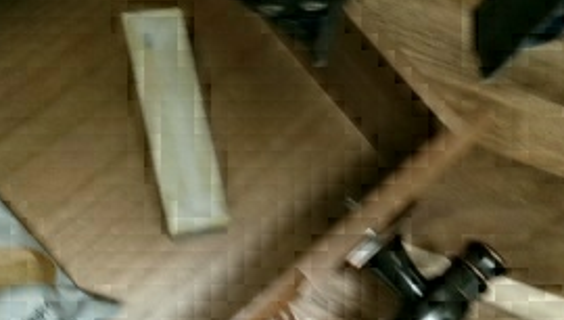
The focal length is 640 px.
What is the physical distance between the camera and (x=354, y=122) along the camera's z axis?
0.374 metres

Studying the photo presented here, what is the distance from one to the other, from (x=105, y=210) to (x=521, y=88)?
0.873 feet

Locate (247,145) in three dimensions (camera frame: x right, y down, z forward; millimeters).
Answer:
(-19, -8, 364)

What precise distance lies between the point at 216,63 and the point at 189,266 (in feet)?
0.381

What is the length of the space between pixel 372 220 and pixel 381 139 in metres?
0.089

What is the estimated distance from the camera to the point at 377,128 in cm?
35.5

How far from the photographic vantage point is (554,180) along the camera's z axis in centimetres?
40.2

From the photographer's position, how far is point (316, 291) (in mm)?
363

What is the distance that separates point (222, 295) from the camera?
13.58 inches

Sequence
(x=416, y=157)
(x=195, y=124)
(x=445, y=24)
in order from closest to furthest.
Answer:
(x=416, y=157) → (x=195, y=124) → (x=445, y=24)

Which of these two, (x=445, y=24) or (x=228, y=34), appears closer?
(x=228, y=34)

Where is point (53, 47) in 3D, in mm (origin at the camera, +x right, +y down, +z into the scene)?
(-127, -63, 360)

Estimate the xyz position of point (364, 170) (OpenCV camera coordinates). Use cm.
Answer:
(4.8, 0.6, 37.1)

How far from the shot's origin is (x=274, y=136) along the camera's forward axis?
1.207 feet

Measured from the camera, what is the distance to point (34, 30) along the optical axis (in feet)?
1.183

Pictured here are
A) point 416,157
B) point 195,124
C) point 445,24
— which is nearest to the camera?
point 416,157

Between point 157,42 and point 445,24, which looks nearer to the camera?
point 157,42

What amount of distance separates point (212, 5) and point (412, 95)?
141 millimetres

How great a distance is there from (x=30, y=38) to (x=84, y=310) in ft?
0.510

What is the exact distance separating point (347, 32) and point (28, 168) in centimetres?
18.2

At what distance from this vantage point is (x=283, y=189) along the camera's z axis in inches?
14.25

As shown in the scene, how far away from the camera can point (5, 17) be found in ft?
1.182

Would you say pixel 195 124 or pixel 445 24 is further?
pixel 445 24
